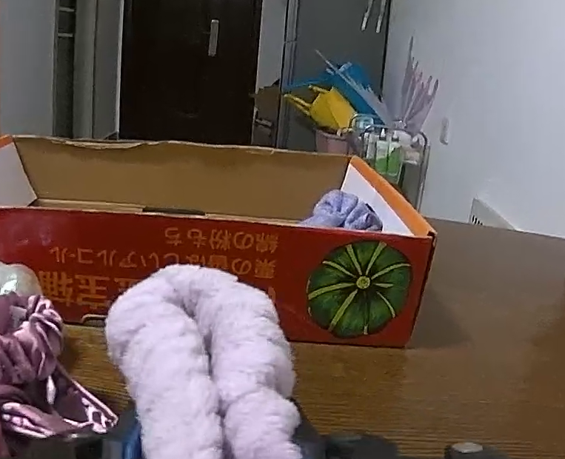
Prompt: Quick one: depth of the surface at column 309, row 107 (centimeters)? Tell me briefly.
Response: Maybe 267 centimetres.

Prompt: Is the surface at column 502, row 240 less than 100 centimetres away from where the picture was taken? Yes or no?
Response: yes

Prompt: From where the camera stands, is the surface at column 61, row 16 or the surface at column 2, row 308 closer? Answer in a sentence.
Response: Pretty sure it's the surface at column 2, row 308.

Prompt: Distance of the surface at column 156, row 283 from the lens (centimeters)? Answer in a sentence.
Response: It's about 15 centimetres away.

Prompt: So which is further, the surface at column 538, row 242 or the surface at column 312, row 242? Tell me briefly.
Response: The surface at column 538, row 242, I'd say.

